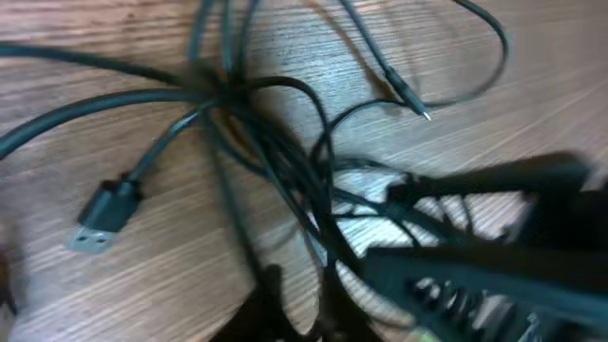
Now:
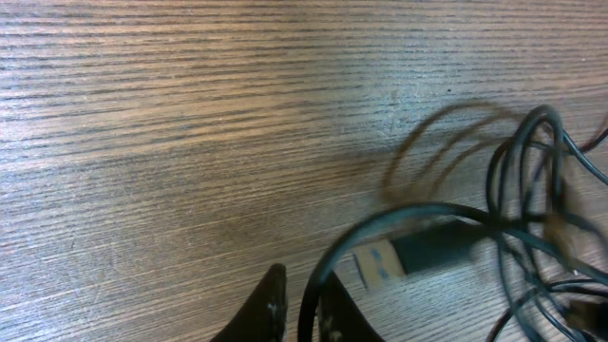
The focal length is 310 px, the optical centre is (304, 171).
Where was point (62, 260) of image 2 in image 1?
out of view
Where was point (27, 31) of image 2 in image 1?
out of view
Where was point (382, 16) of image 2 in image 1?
out of view
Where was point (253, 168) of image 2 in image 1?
out of view
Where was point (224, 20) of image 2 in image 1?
out of view
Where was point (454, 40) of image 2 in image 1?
out of view
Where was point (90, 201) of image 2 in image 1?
out of view
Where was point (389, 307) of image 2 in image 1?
[158, 306]
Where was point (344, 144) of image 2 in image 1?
out of view
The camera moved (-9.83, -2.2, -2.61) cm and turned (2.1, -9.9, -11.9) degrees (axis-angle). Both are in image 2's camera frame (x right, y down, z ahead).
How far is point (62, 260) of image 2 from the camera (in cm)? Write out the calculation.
Same point in image 1: out of view, so can't triangulate
Depth by eye ≈ 10.7 cm
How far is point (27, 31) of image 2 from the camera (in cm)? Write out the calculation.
Same point in image 1: out of view, so can't triangulate
Depth by eye ≈ 8.8 cm
